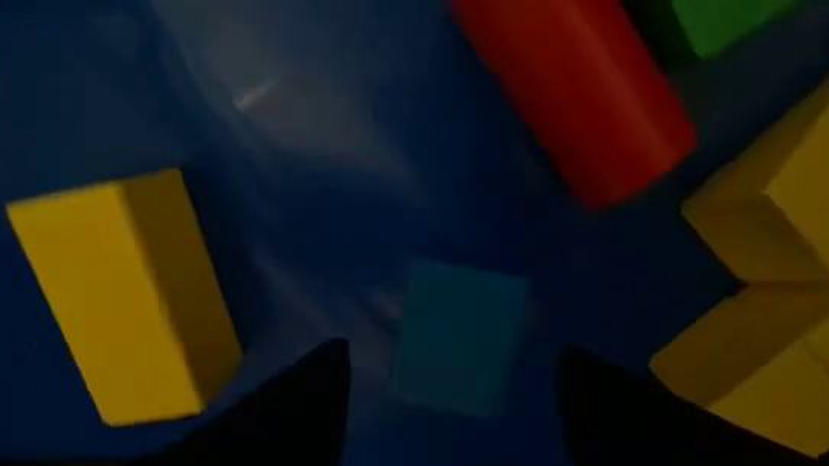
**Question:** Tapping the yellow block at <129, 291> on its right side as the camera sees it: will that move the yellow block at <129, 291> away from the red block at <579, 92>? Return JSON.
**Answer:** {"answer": "yes"}

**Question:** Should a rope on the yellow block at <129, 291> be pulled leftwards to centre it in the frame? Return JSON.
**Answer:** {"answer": "no"}

